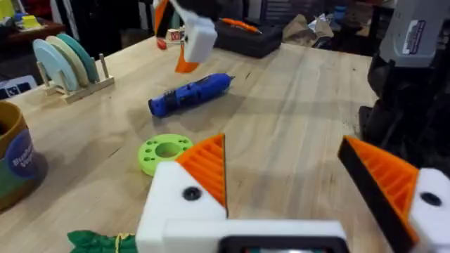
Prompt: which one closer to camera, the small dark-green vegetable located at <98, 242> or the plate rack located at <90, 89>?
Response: small dark-green vegetable

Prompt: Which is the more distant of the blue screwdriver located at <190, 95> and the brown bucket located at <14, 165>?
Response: blue screwdriver

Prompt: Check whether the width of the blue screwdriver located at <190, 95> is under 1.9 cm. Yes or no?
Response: No.

